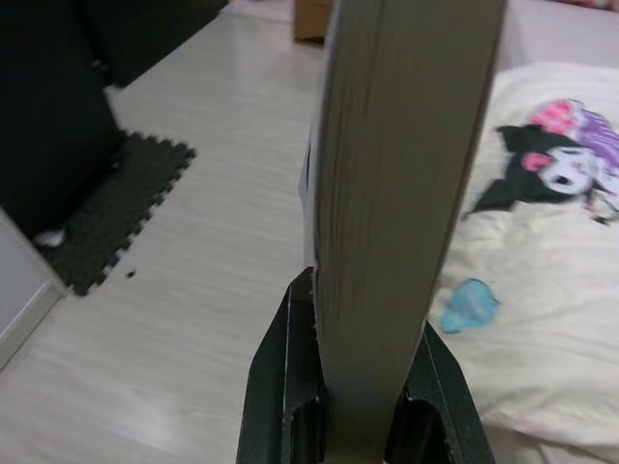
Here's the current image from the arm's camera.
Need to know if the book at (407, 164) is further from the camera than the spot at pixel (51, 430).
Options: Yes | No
No
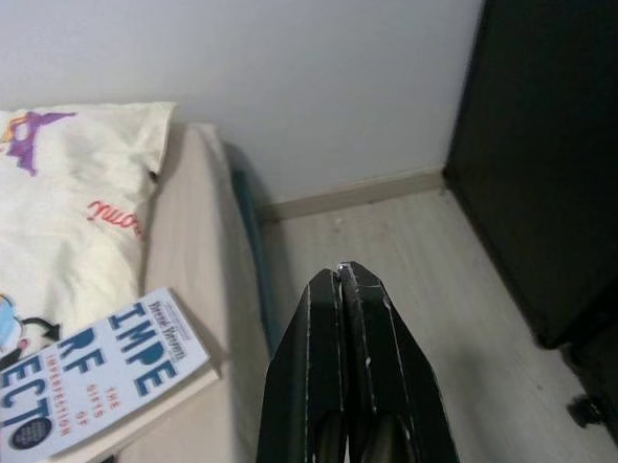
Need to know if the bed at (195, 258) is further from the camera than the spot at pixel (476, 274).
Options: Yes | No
No
